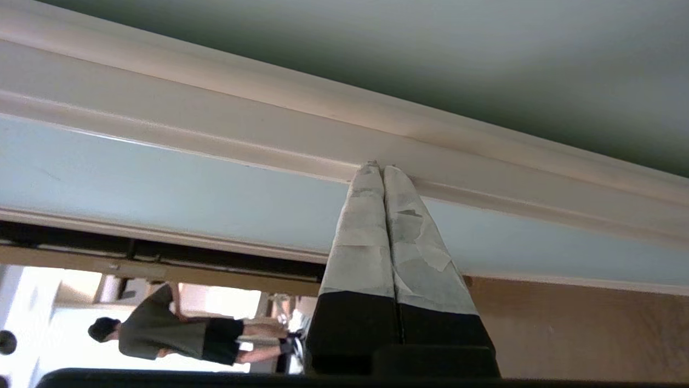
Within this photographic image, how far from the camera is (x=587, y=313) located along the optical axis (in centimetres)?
75.6

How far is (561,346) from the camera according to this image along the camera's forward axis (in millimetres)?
798

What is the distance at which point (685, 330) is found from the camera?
0.59m

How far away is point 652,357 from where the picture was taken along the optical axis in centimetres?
63.0

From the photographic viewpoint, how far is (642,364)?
0.65 meters

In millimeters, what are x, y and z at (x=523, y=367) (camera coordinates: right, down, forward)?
(459, 447, 885)

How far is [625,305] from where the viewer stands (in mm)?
688

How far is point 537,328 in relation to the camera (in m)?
0.86

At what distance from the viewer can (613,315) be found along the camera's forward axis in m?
0.71

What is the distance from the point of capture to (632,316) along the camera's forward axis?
2.211ft
